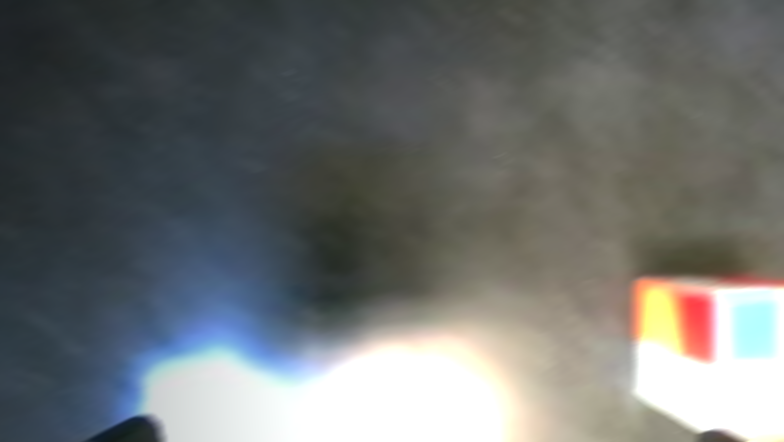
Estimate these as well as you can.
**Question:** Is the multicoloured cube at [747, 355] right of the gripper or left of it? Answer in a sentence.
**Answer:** From the hand's current position, the multicoloured cube at [747, 355] is to the right.

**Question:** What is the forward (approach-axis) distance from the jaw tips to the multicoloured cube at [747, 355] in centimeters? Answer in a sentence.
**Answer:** Along the gripper's pointing direction, the multicoloured cube at [747, 355] lies ahead of the fingertips by 7.4 centimeters.

